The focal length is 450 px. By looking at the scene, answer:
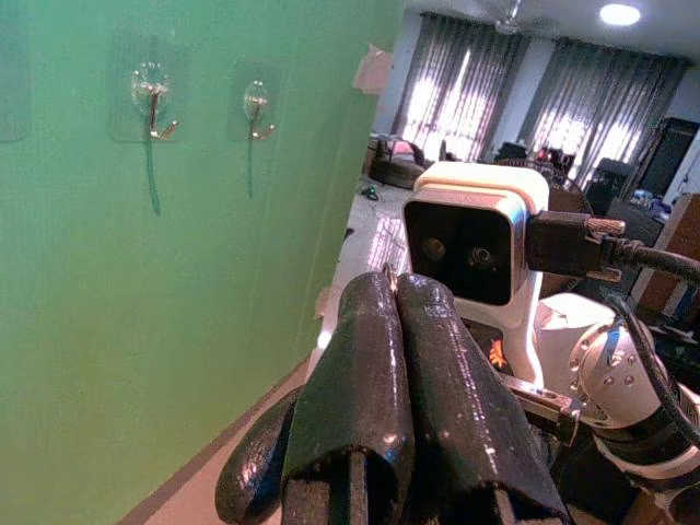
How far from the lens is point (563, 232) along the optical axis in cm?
13.7

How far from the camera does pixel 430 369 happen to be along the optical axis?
65 millimetres

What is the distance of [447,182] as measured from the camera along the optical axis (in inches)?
5.85

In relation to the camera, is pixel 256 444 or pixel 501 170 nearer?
pixel 256 444

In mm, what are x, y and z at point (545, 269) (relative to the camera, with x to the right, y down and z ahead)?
(63, 2, 145)

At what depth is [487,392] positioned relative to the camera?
0.062 metres

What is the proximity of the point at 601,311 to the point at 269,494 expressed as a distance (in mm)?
200

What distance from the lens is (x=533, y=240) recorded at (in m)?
0.144

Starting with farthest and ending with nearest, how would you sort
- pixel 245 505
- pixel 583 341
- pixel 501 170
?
pixel 583 341 > pixel 501 170 > pixel 245 505

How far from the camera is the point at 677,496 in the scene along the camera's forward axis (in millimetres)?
246

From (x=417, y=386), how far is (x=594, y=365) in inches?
7.35

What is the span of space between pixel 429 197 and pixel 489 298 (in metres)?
0.042

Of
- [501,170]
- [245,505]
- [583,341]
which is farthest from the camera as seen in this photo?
[583,341]

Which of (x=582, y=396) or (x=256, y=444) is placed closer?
(x=256, y=444)

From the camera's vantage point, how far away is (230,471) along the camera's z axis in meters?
0.078

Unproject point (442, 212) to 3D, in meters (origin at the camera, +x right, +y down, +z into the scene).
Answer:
(0.030, -0.017, 0.147)

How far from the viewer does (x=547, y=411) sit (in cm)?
13.6

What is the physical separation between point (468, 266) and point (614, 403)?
0.446 feet

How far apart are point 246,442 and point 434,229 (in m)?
0.097

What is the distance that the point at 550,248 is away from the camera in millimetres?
141

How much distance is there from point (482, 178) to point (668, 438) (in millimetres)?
190

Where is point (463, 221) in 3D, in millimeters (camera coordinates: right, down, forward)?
(37, -14, 147)
